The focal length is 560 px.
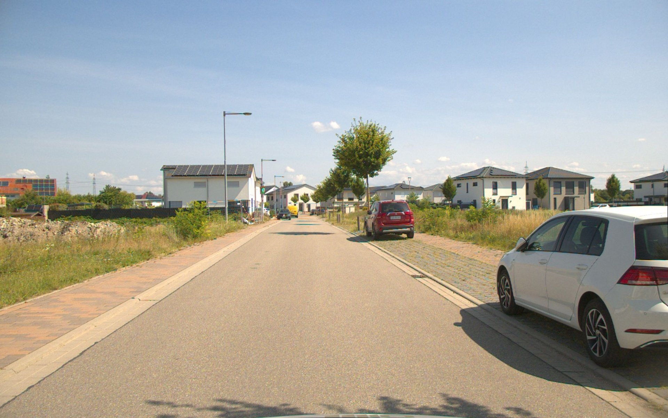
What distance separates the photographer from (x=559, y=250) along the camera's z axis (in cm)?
662

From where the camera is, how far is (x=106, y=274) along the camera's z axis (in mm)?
12396

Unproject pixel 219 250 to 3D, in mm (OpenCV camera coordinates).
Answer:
(-4032, 1426, 18888)

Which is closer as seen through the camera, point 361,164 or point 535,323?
point 535,323

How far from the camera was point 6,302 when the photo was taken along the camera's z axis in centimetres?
852

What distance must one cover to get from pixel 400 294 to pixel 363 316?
6.55 ft

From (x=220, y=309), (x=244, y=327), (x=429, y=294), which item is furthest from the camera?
(x=429, y=294)

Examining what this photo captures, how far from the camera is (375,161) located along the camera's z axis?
3049 centimetres

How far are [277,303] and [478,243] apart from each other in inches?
497

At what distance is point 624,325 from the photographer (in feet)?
16.8

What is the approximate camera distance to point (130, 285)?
10.7m

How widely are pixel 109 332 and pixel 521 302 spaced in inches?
211

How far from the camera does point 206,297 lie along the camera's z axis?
948cm

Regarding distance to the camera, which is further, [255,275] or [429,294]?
[255,275]

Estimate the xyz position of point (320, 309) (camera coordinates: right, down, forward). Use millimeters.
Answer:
(-279, 1482, 8439)

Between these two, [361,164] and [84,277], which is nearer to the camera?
[84,277]

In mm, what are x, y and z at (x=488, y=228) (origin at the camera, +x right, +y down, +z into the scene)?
(5853, 860, 22120)

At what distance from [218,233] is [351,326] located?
20.4 metres

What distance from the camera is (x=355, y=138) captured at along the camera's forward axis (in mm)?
31313

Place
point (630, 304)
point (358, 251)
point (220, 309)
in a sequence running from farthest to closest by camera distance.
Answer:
1. point (358, 251)
2. point (220, 309)
3. point (630, 304)

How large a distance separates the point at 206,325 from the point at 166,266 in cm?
737

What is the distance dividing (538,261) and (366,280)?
5132 millimetres

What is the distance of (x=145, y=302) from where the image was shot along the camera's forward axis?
29.4ft
